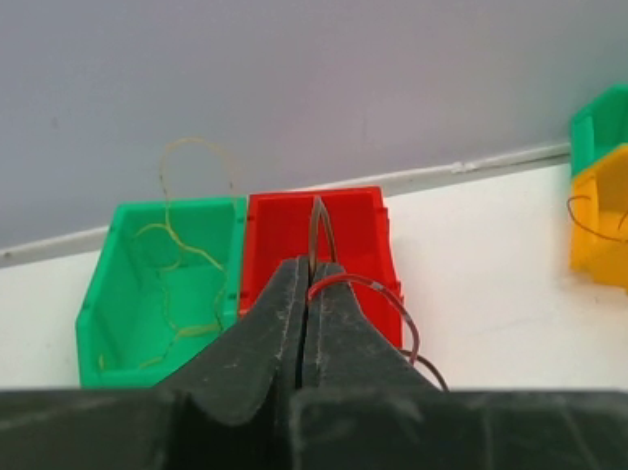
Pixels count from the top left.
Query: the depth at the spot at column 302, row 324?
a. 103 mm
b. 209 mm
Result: a
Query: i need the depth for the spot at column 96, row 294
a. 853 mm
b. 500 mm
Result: b
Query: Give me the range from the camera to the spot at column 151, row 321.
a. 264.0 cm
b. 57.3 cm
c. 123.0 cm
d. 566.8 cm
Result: b
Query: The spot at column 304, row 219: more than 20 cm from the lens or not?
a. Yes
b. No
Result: a
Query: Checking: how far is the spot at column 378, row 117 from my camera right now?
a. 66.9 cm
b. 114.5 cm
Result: a
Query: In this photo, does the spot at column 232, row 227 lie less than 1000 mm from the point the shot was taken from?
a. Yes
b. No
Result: a
